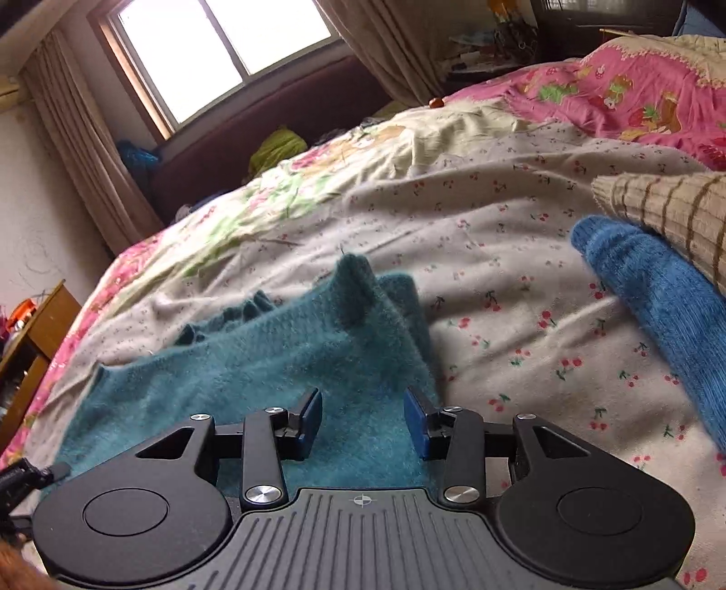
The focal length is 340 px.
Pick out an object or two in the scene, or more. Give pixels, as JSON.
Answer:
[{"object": "blue knit", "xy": [658, 309]}]

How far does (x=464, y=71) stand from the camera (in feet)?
3.884

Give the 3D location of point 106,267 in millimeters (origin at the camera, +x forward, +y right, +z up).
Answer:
(1944, -1889, 346)

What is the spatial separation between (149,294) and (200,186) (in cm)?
164.8

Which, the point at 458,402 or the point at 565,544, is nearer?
the point at 565,544

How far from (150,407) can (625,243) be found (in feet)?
1.318

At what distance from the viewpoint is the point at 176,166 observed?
1.840 m

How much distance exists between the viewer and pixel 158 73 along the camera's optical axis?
162.9 centimetres

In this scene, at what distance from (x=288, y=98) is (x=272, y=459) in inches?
83.33

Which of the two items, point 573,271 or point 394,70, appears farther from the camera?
point 394,70

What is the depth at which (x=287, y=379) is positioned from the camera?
0.733 ft

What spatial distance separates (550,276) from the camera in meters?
0.218

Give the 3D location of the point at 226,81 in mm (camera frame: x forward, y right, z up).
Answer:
(1781, -944, 1594)

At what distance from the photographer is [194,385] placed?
263mm

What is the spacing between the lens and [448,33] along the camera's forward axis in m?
1.373

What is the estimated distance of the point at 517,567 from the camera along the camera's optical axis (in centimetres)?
3.7

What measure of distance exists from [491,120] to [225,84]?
2.136 meters
